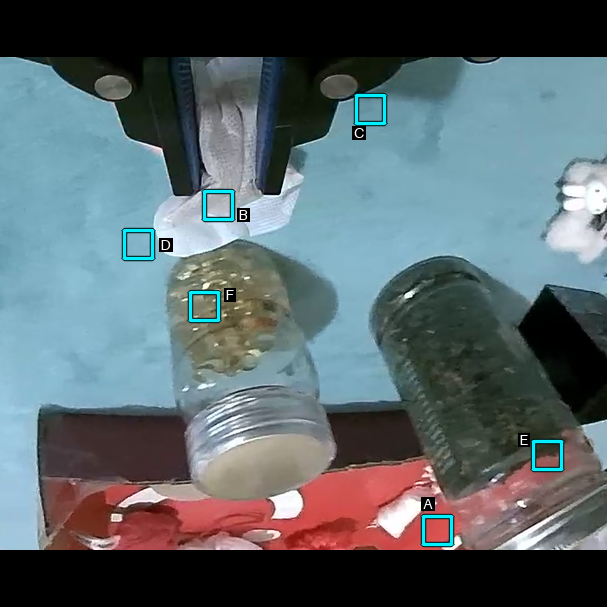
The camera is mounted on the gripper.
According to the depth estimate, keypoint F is 14 centimetres from the camera.
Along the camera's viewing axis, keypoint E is 13 centimetres out.
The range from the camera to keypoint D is 15 centimetres.
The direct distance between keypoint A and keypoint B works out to 40 centimetres.
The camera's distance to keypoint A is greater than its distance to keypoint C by 26 centimetres.
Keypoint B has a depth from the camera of 12 centimetres.
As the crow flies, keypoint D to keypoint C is 9 centimetres.
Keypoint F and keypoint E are 12 centimetres apart.
